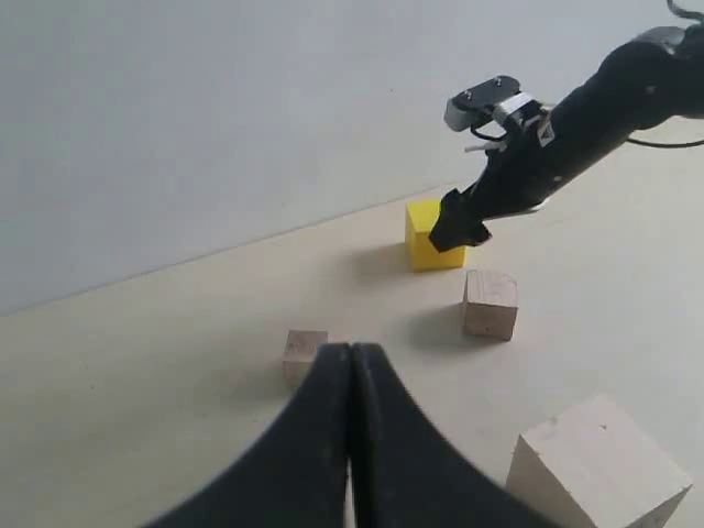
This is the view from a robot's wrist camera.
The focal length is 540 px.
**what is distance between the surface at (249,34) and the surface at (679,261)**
55.0 cm

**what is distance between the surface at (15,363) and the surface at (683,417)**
63.9 cm

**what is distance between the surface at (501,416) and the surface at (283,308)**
25.3 cm

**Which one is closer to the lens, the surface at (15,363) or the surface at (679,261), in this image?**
the surface at (15,363)

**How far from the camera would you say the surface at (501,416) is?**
49.0 cm

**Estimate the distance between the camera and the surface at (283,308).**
60.5 cm

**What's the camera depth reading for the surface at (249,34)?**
55.2 cm

